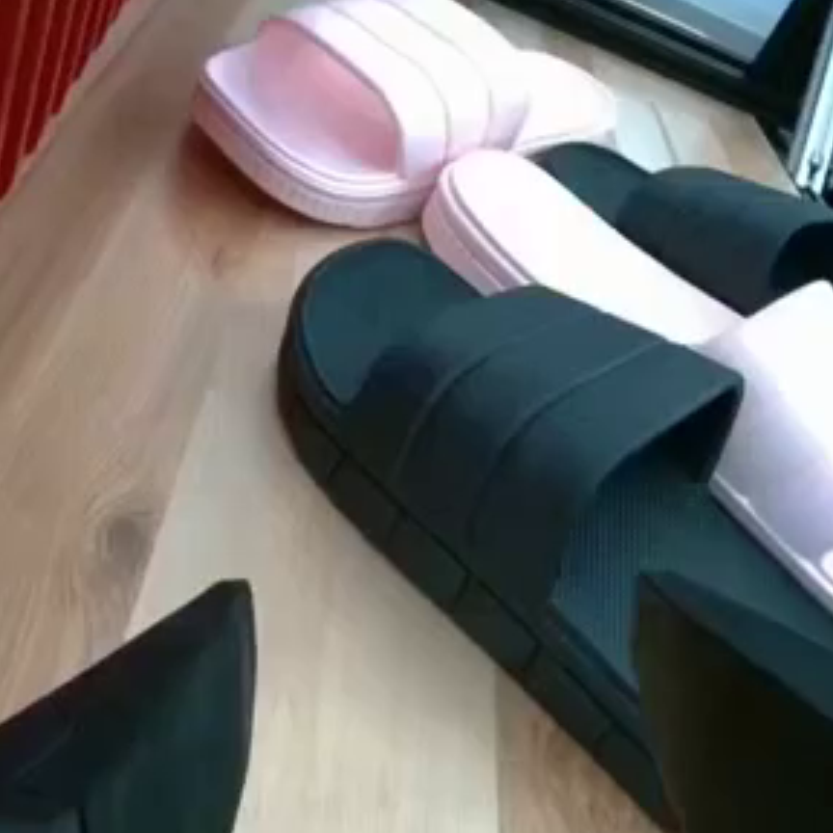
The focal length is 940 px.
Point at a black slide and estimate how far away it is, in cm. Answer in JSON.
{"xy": [507, 423], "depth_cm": 21.9}
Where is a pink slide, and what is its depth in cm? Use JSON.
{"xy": [377, 85], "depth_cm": 33.5}
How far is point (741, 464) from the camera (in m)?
0.273
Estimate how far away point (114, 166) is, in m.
0.323
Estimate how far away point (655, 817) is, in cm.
21.1
